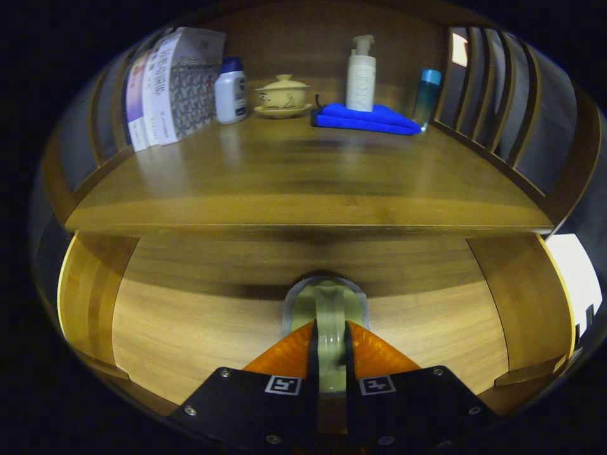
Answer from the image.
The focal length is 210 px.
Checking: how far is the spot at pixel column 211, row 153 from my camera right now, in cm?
18.2 cm
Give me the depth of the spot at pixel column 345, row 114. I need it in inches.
8.6 in
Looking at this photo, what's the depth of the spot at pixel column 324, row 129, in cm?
22.3 cm
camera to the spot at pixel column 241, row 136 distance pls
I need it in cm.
21.1 cm
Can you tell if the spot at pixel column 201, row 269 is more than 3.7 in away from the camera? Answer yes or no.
yes
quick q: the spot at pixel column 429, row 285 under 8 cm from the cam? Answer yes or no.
no
